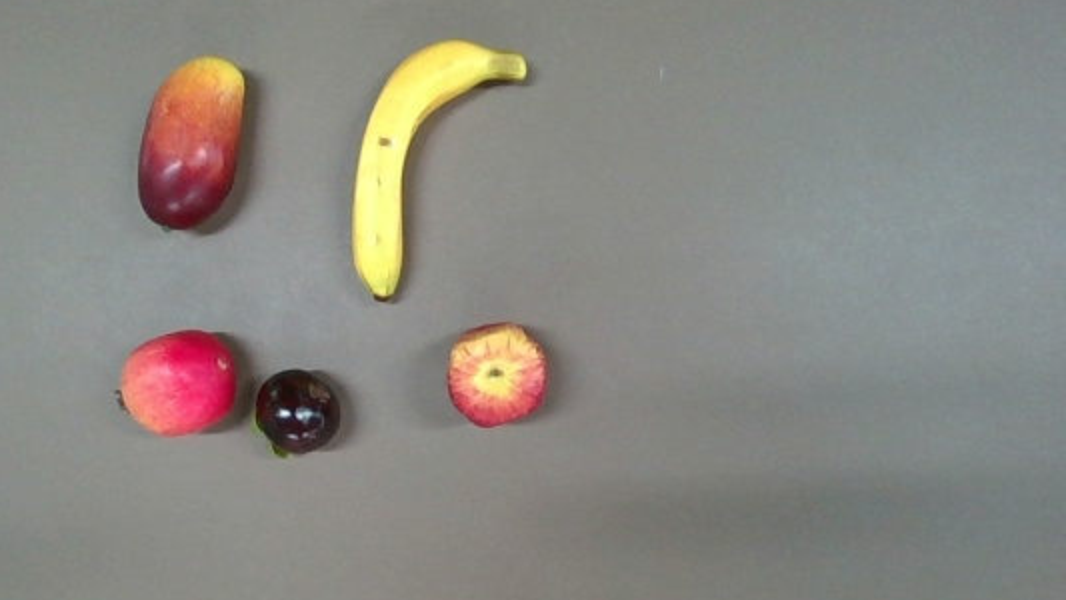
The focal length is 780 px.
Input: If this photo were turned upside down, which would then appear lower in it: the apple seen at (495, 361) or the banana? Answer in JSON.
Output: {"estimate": "the banana"}
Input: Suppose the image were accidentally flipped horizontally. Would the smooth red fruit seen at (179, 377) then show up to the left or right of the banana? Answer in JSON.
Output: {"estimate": "right"}
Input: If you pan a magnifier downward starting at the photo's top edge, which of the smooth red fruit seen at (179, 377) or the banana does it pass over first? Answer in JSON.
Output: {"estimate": "the banana"}
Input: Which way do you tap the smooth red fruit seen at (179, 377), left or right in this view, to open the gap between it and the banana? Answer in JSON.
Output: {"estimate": "left"}
